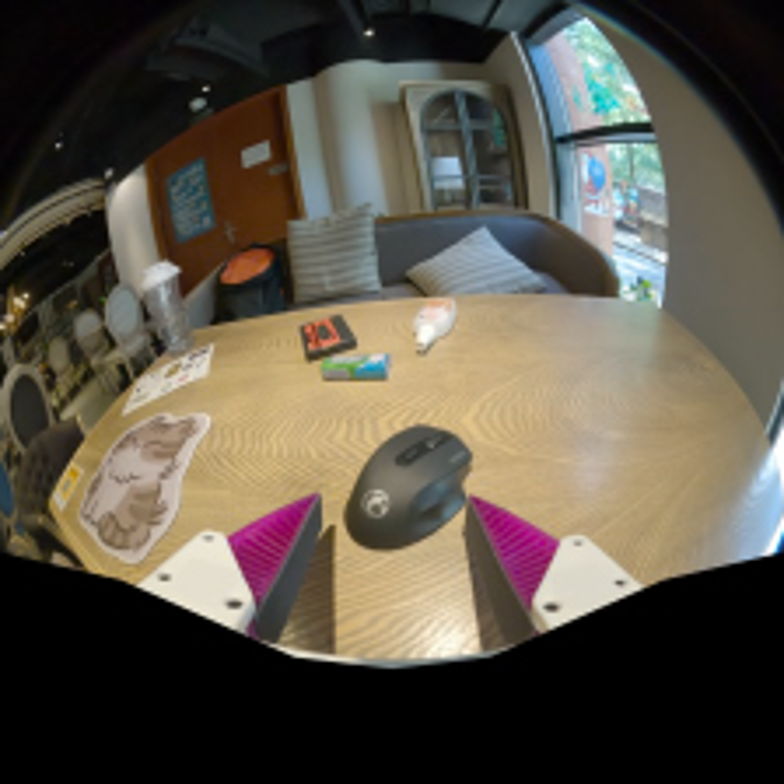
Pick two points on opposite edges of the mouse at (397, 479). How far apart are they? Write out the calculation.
True span ≈ 7.1 cm
Edges: (373, 455), (440, 522)
Apparent span = √((440 − 373)² + (522 − 455)²) = 95 px
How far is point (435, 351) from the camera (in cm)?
41.8
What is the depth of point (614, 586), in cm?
6.0
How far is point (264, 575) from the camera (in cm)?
8.2
